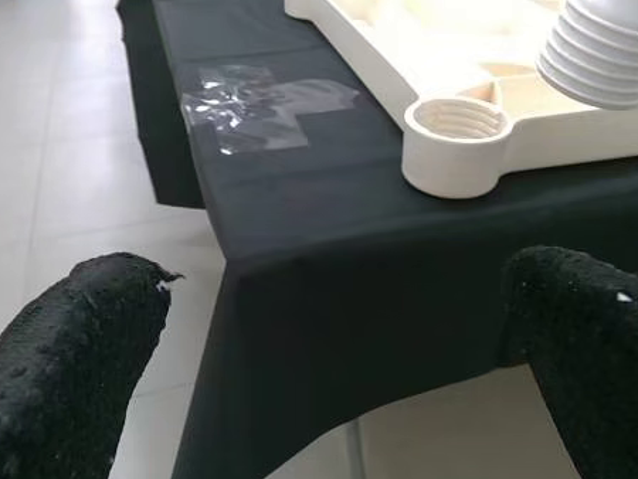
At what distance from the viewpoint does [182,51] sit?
504 millimetres

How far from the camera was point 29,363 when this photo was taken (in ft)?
0.210

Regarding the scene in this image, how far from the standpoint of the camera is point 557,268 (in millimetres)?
90

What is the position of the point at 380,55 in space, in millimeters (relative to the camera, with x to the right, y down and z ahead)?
(43, -127, 402)

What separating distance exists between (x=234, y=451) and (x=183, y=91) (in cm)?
26.4

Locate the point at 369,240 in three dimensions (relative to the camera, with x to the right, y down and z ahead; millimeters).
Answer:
(25, 0, 292)

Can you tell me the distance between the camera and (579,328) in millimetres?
83

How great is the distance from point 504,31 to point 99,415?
1.740 ft

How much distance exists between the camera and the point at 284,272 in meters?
0.278

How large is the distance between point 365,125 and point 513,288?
301mm

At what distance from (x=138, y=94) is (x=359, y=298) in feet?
2.801

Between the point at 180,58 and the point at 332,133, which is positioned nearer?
the point at 332,133

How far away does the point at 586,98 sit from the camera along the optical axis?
0.853ft

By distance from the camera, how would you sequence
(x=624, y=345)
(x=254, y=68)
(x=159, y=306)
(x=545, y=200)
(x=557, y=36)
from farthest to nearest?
(x=254, y=68) → (x=545, y=200) → (x=557, y=36) → (x=159, y=306) → (x=624, y=345)

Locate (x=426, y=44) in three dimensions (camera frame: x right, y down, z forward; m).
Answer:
(0.082, -0.150, 0.446)

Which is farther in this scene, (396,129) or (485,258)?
(396,129)

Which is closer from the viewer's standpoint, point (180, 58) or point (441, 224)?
point (441, 224)

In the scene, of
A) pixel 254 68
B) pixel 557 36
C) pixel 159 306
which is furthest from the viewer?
pixel 254 68

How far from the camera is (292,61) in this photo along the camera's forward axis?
0.481m

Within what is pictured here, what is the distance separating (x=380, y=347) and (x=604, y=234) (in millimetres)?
138

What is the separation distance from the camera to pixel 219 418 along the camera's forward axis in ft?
0.974

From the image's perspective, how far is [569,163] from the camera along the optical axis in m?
0.337

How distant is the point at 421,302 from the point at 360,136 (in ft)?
0.401
